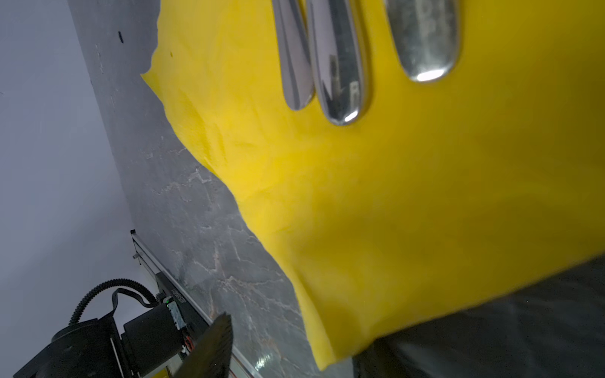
Question: Tell me if pixel (19, 169) is beyond 1 m from the camera.
Answer: no

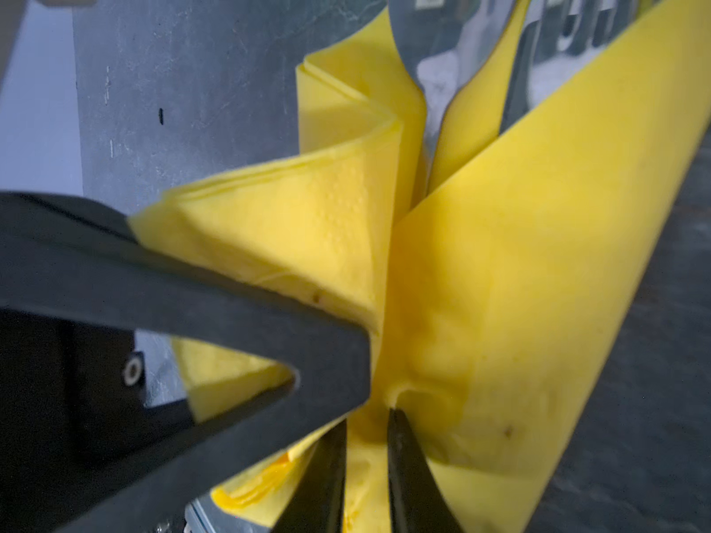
Question: Tell me if pixel (90, 214) is beyond 0.1 m from the camera.
Answer: no

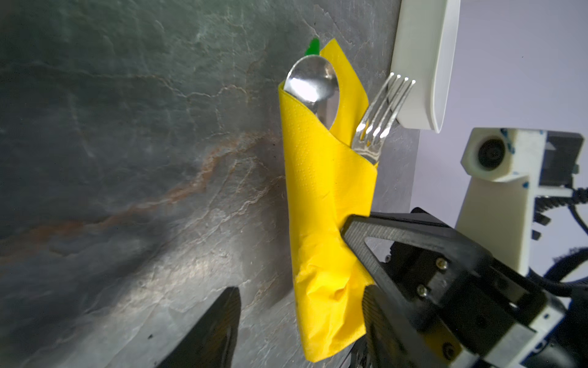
Question: Tell me if pixel (461, 338) is beyond 0.18 m from the camera.
Answer: no

